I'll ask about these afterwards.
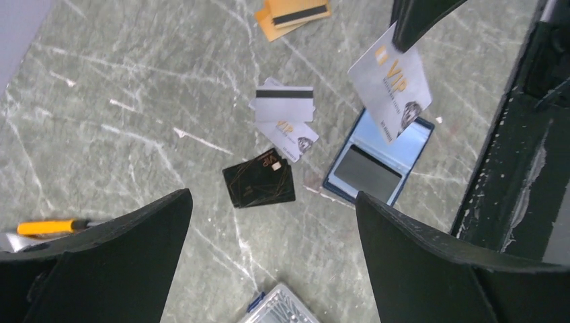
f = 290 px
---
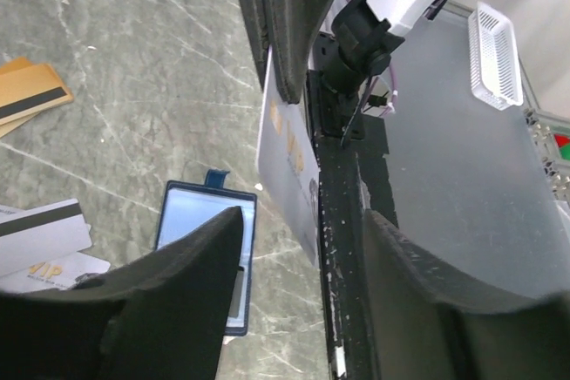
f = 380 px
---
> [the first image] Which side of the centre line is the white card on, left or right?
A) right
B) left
A)
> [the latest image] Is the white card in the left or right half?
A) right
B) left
B)
